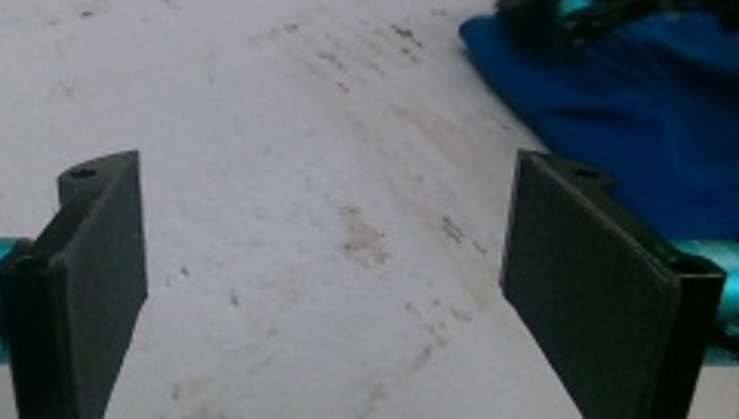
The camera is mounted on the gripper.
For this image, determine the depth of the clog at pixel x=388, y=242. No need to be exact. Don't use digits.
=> no clog visible
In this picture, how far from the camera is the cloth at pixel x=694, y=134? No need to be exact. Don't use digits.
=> two hundred seventy-seven millimetres
